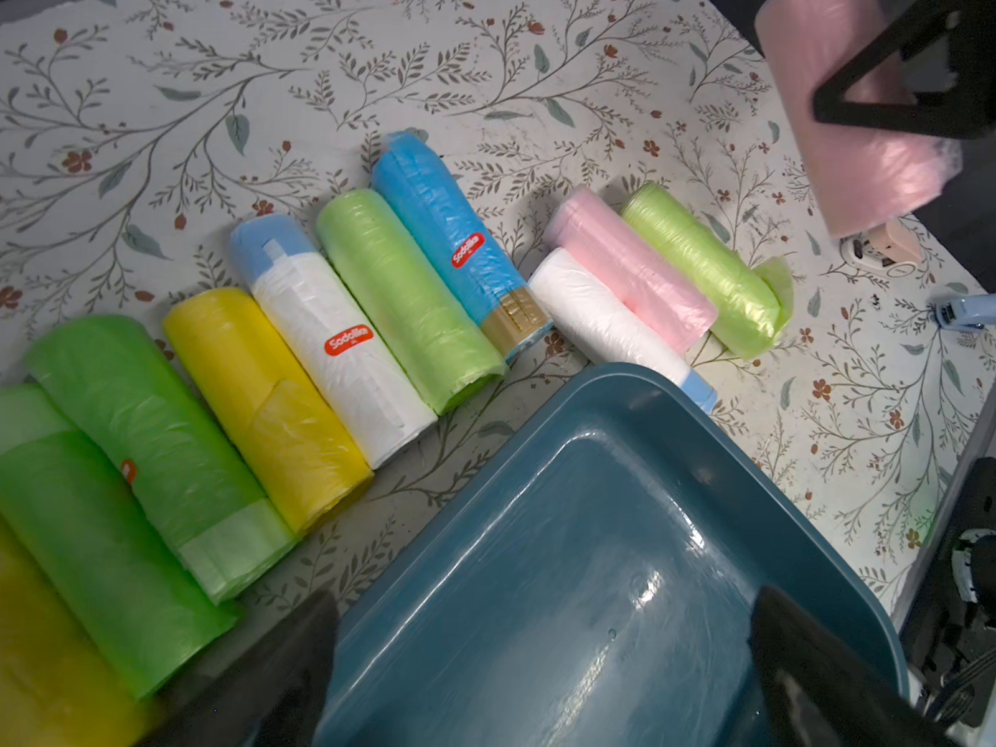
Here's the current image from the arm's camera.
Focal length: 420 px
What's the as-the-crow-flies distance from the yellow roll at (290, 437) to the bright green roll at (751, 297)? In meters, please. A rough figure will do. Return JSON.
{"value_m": 0.30}

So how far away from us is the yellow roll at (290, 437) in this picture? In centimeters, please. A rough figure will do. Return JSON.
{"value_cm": 21}

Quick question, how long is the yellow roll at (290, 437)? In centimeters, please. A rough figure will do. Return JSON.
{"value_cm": 13}

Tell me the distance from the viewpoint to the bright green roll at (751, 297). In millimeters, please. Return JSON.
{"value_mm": 302}

